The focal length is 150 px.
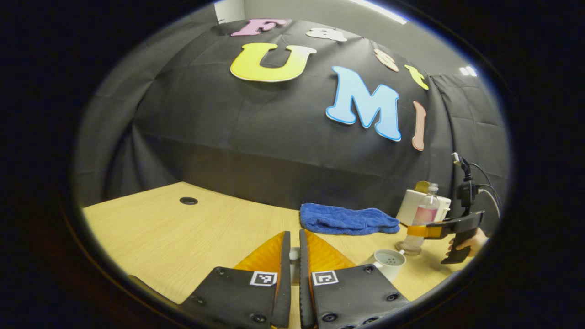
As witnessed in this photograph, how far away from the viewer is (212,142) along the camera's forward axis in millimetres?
468

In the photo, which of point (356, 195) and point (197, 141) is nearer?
point (197, 141)

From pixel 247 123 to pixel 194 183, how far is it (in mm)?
343

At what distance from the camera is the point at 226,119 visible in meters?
0.47

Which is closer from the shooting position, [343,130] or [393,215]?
[343,130]

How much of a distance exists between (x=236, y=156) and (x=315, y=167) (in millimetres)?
284

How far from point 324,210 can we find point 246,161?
1.125 feet

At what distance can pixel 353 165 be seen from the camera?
534mm

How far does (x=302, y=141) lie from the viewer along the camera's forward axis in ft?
1.66

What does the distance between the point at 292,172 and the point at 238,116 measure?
0.30 metres

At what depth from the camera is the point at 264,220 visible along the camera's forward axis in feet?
1.26

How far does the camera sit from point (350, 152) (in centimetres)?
52.8

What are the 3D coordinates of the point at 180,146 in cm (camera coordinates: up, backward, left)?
(9.7, -45.4, 45.1)

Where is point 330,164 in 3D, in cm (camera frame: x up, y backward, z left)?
(1.3, -52.6, -14.0)

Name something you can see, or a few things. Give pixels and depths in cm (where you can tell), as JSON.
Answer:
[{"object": "teapot lid", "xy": [295, 252]}, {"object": "towel", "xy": [347, 219], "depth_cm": 41.6}, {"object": "bottle", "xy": [422, 219]}]

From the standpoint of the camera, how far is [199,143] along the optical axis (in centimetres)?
46.2

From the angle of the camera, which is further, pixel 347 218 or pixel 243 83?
pixel 243 83

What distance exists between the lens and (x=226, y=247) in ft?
0.69
